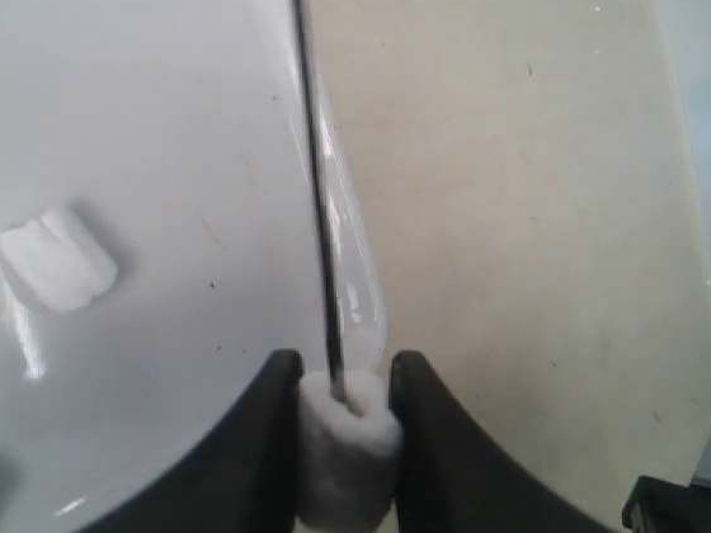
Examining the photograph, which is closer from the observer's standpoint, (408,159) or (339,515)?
(339,515)

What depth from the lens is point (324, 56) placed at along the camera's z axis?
0.276 metres

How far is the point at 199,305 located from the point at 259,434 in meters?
0.133

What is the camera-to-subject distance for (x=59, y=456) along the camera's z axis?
17.5 cm

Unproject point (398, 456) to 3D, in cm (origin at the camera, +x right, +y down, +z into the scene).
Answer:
(0.7, 3.0, 10.1)

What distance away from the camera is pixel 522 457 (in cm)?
36.8

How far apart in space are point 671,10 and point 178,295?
2.290 ft

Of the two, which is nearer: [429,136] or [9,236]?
[9,236]

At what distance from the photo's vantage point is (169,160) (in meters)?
0.209

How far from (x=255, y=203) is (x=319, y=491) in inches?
5.80

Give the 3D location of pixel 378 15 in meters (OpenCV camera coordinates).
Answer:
(0.012, -0.127, 0.310)

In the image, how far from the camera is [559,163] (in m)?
0.449

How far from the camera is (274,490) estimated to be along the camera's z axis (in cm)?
8.6

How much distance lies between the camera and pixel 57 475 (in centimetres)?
17.5

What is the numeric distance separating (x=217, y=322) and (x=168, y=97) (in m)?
0.080

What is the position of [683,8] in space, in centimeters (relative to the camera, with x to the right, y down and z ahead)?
(38.3, -30.2, 72.8)

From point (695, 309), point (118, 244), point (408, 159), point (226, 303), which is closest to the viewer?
point (118, 244)

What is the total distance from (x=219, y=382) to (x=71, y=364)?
0.168 feet

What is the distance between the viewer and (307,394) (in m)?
0.105

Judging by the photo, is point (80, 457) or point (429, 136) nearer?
point (80, 457)

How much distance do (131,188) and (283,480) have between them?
132 millimetres

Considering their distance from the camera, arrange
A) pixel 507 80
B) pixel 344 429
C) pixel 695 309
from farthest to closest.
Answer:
pixel 695 309, pixel 507 80, pixel 344 429

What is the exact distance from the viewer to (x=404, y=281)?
304 millimetres
